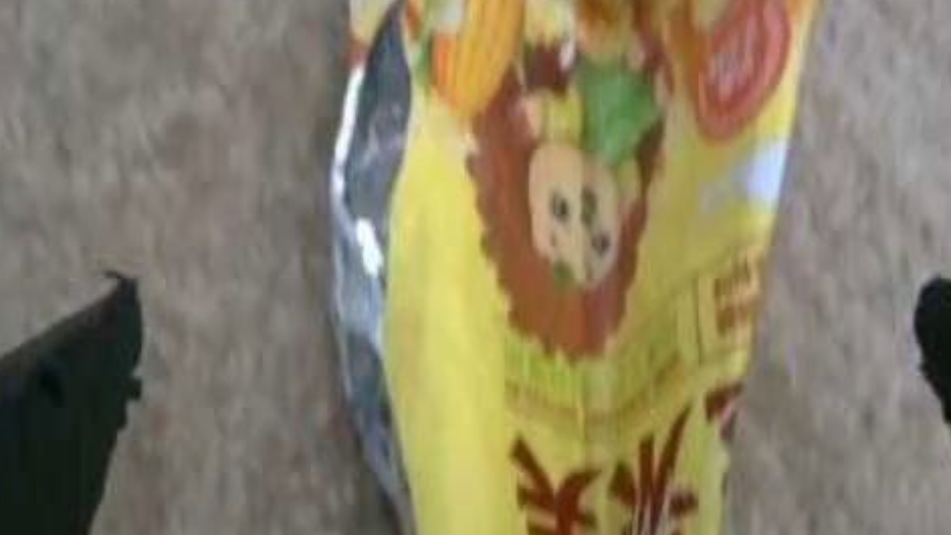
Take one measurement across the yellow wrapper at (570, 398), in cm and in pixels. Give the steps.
Actual size ~ 6.1 cm
Edges: (342, 370), (735, 419)
Size in pixels = sqrt((735 - 342)**2 + (419 - 370)**2) = 396 px
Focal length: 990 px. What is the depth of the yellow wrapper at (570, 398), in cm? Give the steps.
Distance = focal length * actual size / size in pixels = 990 * 6.1 / 396 = 15.2 cm
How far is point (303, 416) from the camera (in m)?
0.172
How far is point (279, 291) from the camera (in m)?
0.177
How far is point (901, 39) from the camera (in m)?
0.218
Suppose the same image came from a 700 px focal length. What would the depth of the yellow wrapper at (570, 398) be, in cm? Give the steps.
Distance = focal length * actual size / size in pixels = 700 * 6.1 / 396 = 10.8 cm
